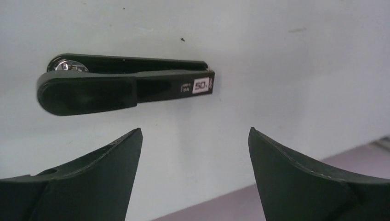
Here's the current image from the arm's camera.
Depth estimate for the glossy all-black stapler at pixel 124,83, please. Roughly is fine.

15 cm.

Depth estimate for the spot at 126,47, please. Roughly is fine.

19 cm.

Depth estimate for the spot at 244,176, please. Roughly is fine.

33 cm.

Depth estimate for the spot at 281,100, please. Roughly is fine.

29 cm.

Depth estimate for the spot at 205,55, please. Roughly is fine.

22 cm.

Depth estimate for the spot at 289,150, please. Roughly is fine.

10 cm.

